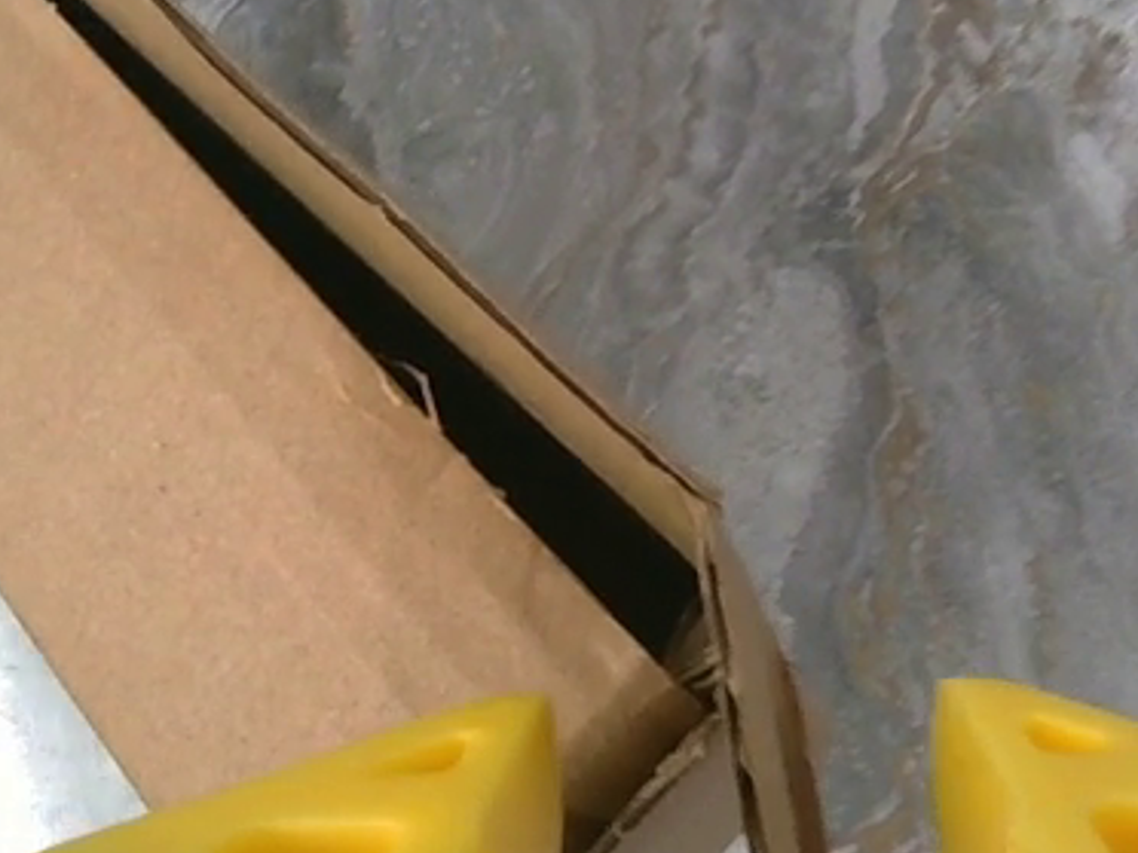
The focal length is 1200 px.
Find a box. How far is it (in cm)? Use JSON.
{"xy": [276, 484], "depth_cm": 12.7}
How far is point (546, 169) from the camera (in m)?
0.377
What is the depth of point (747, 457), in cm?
34.2
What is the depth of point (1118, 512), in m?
0.336
